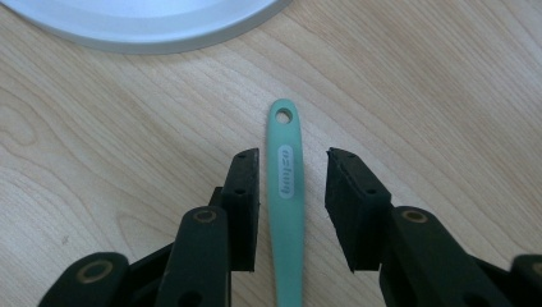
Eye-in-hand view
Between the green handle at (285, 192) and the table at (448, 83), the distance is 4 inches.
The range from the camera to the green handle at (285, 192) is 5 inches.
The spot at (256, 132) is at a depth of 5 inches.
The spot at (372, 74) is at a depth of 6 inches.
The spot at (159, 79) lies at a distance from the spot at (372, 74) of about 4 inches.
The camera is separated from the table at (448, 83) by 6 inches.
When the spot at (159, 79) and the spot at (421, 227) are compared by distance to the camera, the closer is the spot at (421, 227).
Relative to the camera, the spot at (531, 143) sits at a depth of 6 inches.
